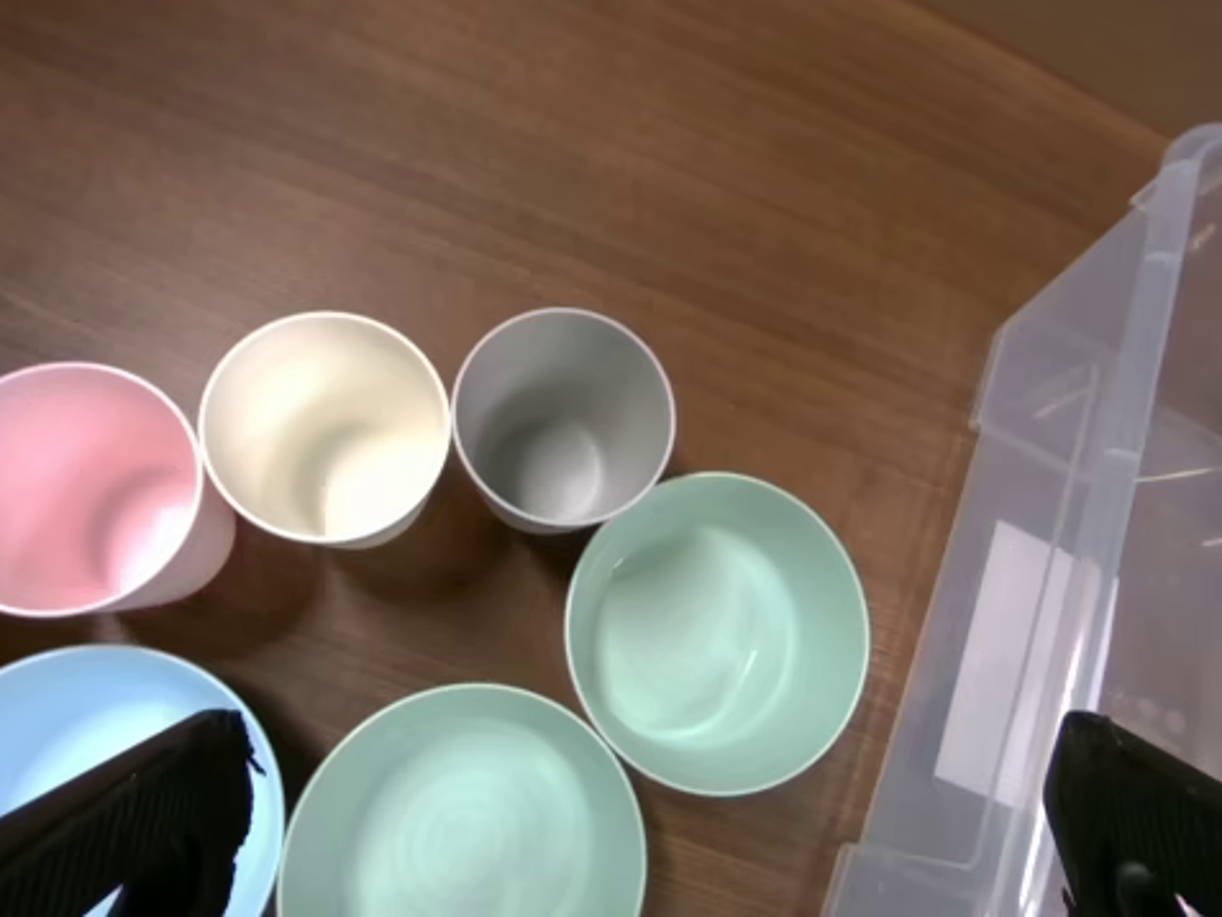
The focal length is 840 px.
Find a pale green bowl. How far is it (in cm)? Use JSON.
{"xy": [718, 621], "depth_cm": 35.9}
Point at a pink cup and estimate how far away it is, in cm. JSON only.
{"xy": [75, 521], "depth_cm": 30.3}
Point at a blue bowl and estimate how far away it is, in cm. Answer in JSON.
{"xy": [75, 703], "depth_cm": 28.9}
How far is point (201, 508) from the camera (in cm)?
25.2
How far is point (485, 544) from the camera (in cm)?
34.8
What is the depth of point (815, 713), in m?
0.33
